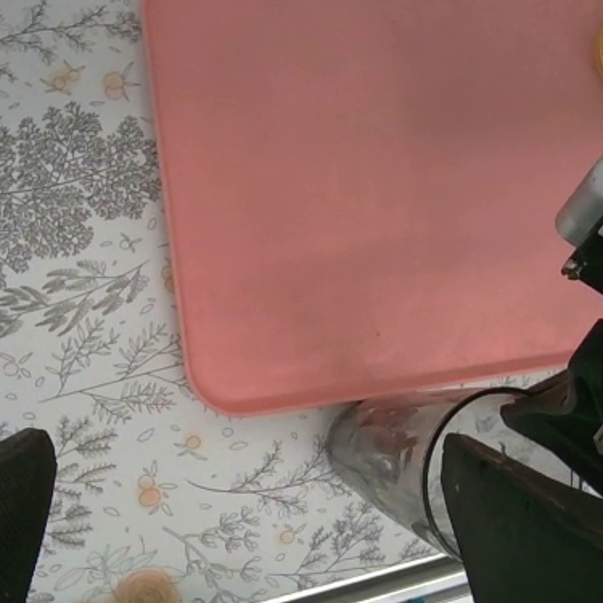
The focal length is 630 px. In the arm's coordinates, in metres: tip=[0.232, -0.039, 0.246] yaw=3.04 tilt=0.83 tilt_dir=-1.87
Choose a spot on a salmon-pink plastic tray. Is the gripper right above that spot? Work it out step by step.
Salmon-pink plastic tray: pixel (380, 139)
Going straight down, the gripper lands at: (165, 373)
Gap right in the image ≈ 0.135 m
Gap up in the image ≈ 0.145 m
Image right, in the arm's axes = (cos(yaw), sin(yaw)) = (cos(3.04), sin(3.04)) = (-0.995, 0.101)
Image up, in the arm's axes = (-sin(yaw), cos(yaw)) = (-0.101, -0.995)
Move = gap right × image right + gap up × image up = 0.135 × (-0.995, 0.101) + 0.145 × (-0.101, -0.995) = (-0.149, -0.131) m
Target = tip + move = (0.232, -0.039) + (-0.149, -0.131) = (0.083, -0.170) m
Length of the move = √((-0.149)² + (-0.131)²) = 0.198 m
Lined up (within 0.02 m)? 0.198 ≥ 0.02, so no
